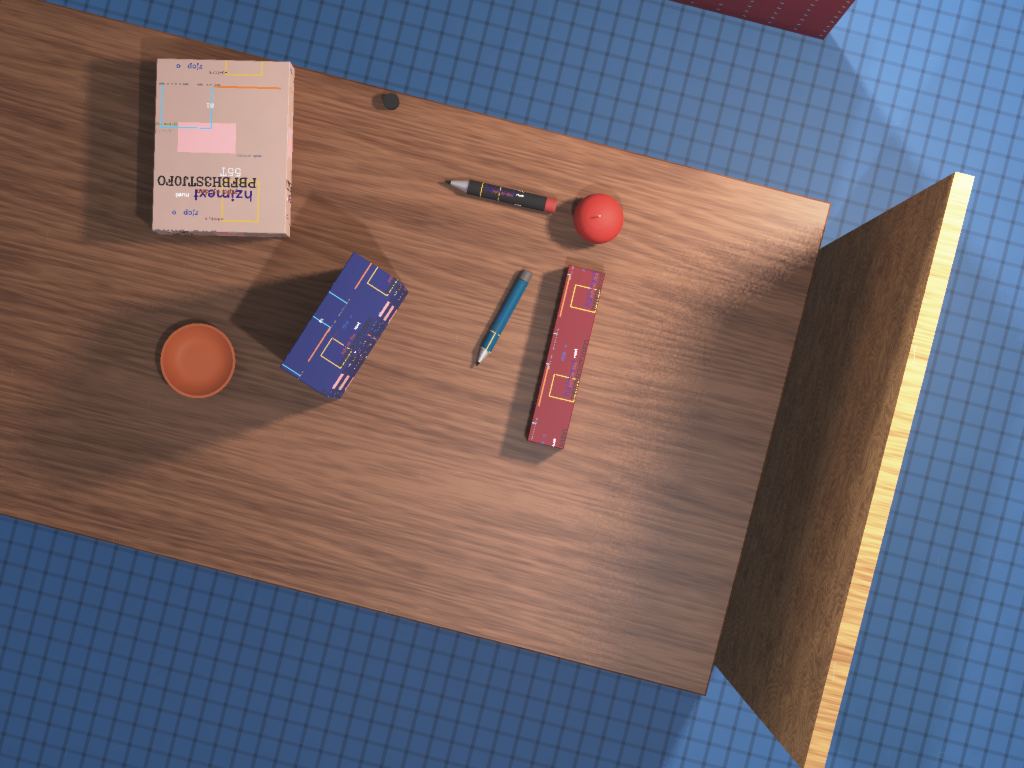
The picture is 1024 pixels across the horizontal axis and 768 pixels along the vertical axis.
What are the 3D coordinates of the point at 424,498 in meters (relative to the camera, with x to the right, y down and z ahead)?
(-0.105, 0.137, 2.781)

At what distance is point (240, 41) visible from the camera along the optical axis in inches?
140.39

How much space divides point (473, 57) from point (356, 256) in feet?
3.461

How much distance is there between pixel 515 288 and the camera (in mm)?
2771

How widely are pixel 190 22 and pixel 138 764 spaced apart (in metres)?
1.139

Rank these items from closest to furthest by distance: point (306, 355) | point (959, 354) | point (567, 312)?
point (306, 355)
point (567, 312)
point (959, 354)

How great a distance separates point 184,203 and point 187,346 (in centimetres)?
17.5

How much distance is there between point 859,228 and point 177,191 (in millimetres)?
896

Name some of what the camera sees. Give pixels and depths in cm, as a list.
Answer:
- box (345, 327): 257.9 cm

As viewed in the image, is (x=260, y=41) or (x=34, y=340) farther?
(x=260, y=41)

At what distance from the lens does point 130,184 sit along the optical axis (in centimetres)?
278.7

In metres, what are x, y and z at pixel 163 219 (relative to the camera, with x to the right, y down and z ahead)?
(-0.409, -0.193, 2.728)

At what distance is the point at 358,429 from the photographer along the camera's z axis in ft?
9.127

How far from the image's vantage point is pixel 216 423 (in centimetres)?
278.2

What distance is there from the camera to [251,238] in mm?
2786

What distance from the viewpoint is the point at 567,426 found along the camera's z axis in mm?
2745

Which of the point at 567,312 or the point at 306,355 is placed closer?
the point at 306,355

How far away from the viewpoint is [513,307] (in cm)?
277.2
